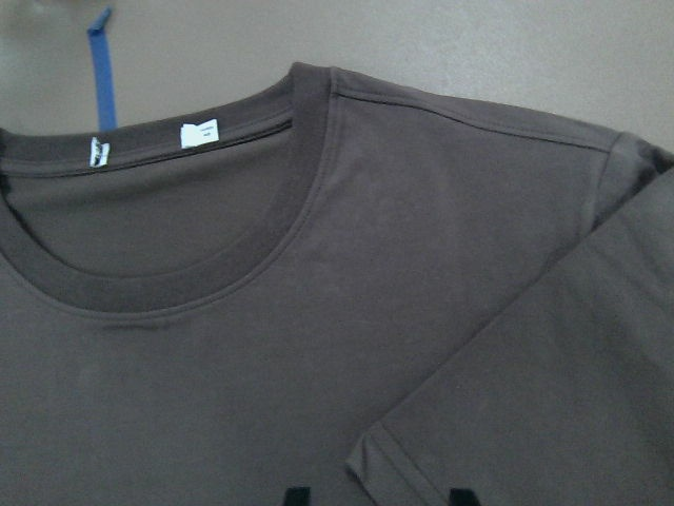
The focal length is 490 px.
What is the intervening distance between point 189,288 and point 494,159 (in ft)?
0.51

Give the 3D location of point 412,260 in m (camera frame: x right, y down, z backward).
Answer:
(0.033, 0.004, -0.220)

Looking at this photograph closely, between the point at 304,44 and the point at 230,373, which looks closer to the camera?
the point at 230,373

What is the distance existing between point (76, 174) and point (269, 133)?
0.10 m

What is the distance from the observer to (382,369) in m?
0.21

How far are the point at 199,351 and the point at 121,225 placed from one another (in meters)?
0.08

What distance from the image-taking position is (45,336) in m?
0.24

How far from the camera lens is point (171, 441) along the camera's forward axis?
0.22 metres

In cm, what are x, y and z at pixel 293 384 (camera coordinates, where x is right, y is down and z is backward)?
(-2.0, 5.9, -21.5)

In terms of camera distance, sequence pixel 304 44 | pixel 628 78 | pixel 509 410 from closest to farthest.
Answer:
pixel 509 410 → pixel 628 78 → pixel 304 44

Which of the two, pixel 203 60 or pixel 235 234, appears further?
pixel 203 60

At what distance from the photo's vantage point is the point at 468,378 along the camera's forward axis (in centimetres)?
20.5

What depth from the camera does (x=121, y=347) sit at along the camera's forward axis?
0.752 ft

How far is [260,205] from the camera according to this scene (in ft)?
0.78

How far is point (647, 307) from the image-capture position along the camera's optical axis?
7.93 inches

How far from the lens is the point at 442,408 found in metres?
0.20

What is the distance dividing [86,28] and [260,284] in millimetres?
180

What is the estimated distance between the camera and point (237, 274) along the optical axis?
22.9 cm

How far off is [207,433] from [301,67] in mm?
181

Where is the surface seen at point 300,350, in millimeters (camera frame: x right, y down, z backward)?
(-17, 44, -218)

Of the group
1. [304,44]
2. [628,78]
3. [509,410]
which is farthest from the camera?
[304,44]

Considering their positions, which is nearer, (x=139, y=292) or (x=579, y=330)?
(x=579, y=330)

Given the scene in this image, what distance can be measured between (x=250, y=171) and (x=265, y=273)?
0.172 feet
